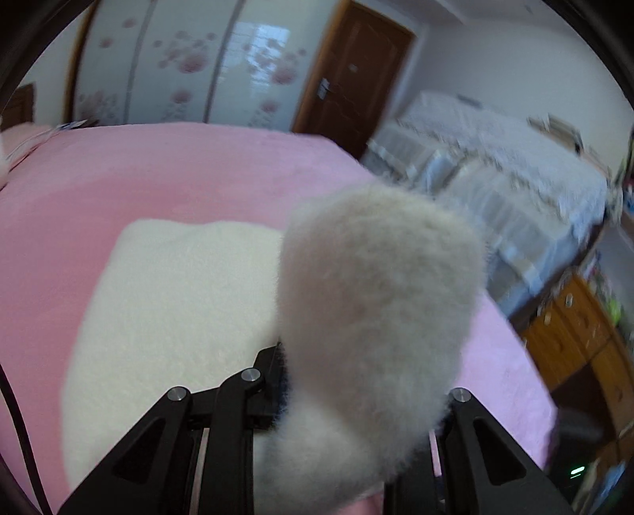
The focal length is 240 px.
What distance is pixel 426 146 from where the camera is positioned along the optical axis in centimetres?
125.7

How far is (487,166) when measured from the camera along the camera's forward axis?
913 mm

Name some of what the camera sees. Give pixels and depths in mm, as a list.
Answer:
- brown door (353, 75): 2013 mm

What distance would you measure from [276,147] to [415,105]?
53.06 inches

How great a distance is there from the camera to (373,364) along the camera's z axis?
63mm

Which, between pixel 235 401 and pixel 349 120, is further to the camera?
pixel 349 120

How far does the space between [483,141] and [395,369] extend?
1.449m

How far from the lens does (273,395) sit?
2.89 inches

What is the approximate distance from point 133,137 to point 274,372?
3.395ft

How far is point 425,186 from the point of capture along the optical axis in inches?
47.87

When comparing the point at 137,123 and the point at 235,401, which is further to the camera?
the point at 137,123

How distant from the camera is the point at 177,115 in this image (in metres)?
1.411

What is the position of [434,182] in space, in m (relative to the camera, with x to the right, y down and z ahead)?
(0.655, -0.475, 1.174)

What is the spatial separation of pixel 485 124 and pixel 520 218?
0.677m

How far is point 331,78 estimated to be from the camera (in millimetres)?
2009

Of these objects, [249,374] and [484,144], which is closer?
[249,374]

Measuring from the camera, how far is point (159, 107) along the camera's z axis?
1.305 meters

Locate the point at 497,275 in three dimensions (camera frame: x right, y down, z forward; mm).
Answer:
(791, 30, 848)
